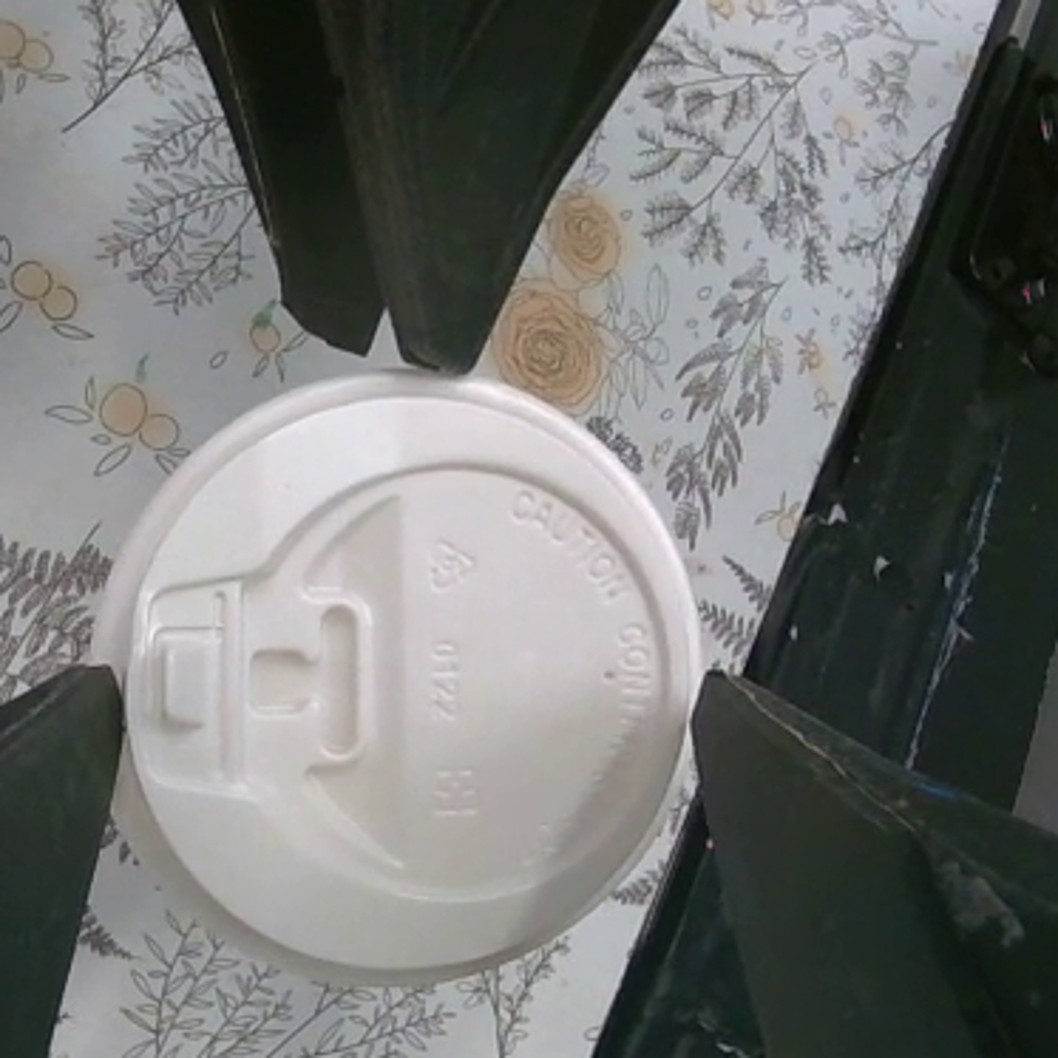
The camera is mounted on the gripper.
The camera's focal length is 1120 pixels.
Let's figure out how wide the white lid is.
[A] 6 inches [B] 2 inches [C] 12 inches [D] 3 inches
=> [D]
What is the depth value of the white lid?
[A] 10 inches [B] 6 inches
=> [B]
